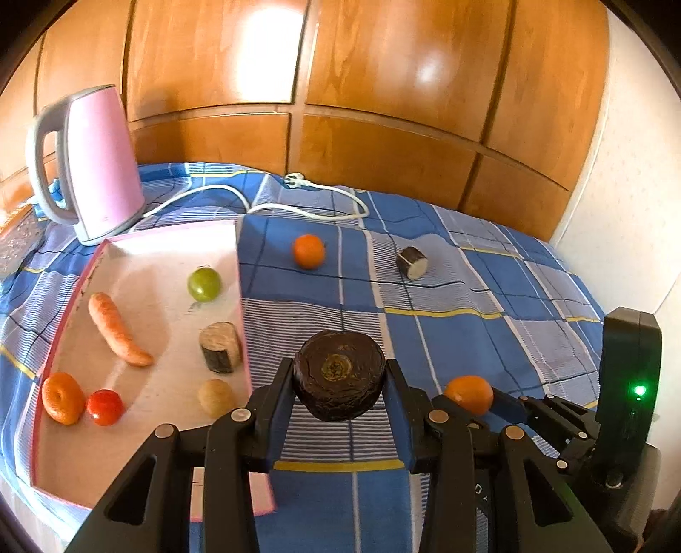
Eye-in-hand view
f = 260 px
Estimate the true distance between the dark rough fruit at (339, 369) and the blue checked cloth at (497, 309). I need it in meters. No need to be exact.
0.28 meters
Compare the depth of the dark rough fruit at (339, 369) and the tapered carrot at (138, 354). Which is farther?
the tapered carrot
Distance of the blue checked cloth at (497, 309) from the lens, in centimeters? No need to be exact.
29 centimeters
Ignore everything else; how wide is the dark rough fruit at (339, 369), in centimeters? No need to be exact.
4 centimeters
